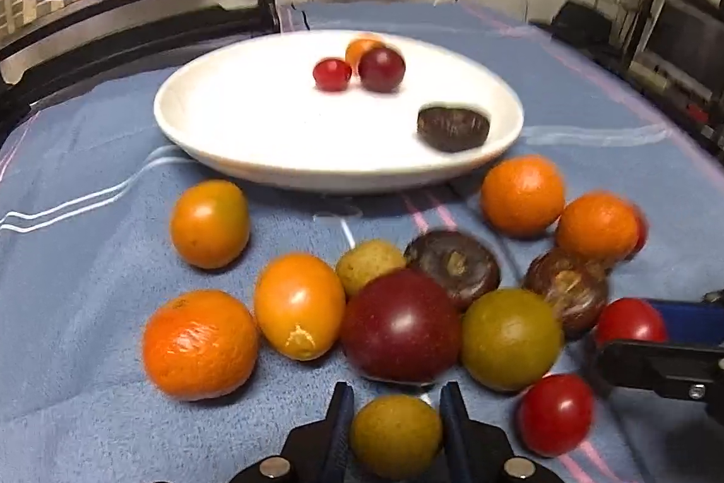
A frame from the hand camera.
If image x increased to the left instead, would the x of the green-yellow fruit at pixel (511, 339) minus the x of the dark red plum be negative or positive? negative
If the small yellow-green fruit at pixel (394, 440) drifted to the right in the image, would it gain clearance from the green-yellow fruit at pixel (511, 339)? no
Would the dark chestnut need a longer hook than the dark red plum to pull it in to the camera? yes
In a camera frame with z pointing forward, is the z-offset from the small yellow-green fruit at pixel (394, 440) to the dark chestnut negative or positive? positive
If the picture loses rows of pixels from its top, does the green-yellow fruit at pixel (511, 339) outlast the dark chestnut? yes
